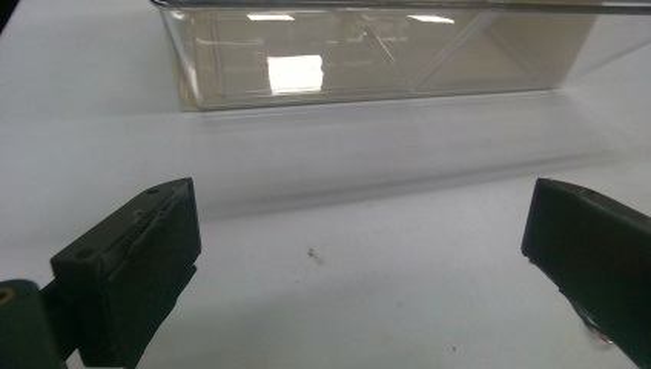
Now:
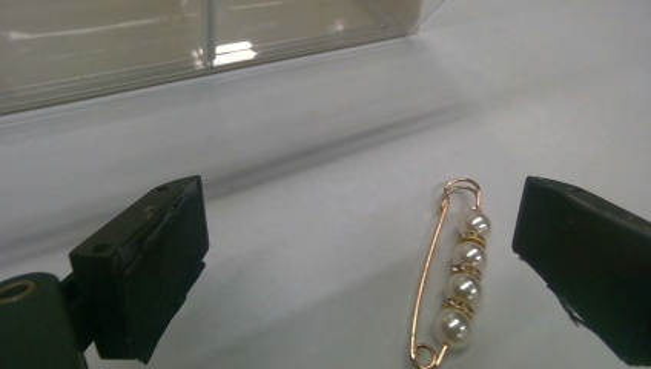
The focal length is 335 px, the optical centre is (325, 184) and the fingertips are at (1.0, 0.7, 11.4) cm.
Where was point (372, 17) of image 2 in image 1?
[524, 71]
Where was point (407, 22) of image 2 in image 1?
[555, 77]
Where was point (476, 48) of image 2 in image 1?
[615, 107]
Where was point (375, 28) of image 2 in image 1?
[527, 79]
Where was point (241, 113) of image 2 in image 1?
[434, 131]
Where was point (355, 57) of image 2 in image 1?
[511, 101]
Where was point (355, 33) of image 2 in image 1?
[512, 81]
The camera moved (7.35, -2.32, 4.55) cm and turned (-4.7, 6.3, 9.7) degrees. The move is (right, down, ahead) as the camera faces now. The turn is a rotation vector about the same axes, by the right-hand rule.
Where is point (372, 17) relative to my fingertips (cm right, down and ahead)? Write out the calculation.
Same point in image 1: (524, 71)
Lens distortion: small
Corrected for the turn = (524, 71) rotated by (4.7, -6.3, -9.7) degrees = (460, 18)
Parallax in x = 460 − 372 = 88 px
Pixels from centre = 460 − 325 = 135 px
Depth = (focal length × move right − pixels from centre × move ahead) ÷ parallax = (335 × 7.35 − 135 × 4.55) ÷ 88 = (2462.25 − 614.25) ÷ 88 = 1848 ÷ 88 = 21.0 cm
Right of the camera = (x − centre x) × depth ÷ focal length = (372 − 325) × 21.0 ÷ 335 = 2.9 cm
Down from the camera = (y − centre y) × depth ÷ focal length = (17 − 184) × 21.0 ÷ 335 = -10.5 cm
From the fingertips = (right, down, depth) − fingertips = (2.9, -10.5, 21.0) − (1.0, 0.7, 11.4) = (1.9, -11.2, 9.6) cm
Between the fingers? no
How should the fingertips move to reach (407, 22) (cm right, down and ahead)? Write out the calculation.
Same point in image 1: (555, 77)
Lens distortion: small
Corrected for the turn = (555, 77) rotated by (4.7, -6.3, -9.7) degrees = (489, 20)
Parallax in x = 489 − 407 = 82 px
Pixels from centre = 489 − 325 = 164 px
Depth = (focal length × move right − pixels from centre × move ahead) ÷ parallax = (335 × 7.35 − 164 × 4.55) ÷ 82 = (2462.25 − 746.2) ÷ 82 = 1716.05 ÷ 82 = 20.9 cm
Right of the camera = (x − centre x) × depth ÷ focal length = (407 − 325) × 20.9 ÷ 335 = 5.1 cm
Down from the camera = (y − centre y) × depth ÷ focal length = (22 − 184) × 20.9 ÷ 335 = -10.1 cm
From the fingertips = (right, down, depth) − fingertips = (5.1, -10.1, 20.9) − (1.0, 0.7, 11.4) = (4.1, -10.8, 9.5) cm
Between the fingers? no
